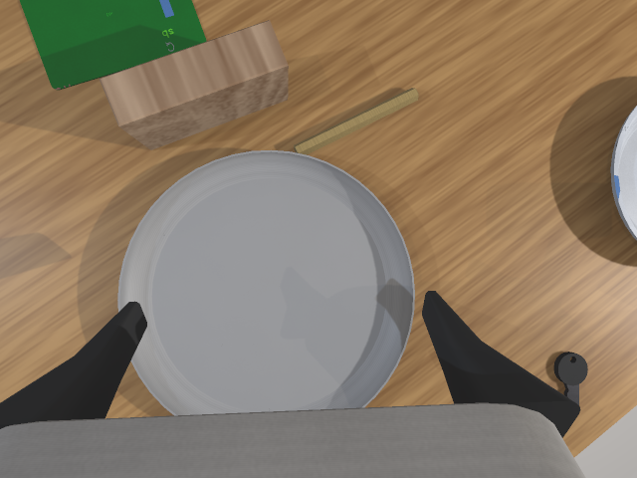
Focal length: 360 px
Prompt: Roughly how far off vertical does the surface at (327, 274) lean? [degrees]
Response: 90 degrees

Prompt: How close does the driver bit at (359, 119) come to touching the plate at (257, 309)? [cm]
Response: 0.5 centimeters

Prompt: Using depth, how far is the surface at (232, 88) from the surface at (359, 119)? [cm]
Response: 7.2 centimeters

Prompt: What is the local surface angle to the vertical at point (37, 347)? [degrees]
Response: 90 degrees

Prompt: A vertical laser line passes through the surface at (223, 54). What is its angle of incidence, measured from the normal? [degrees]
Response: 0 degrees

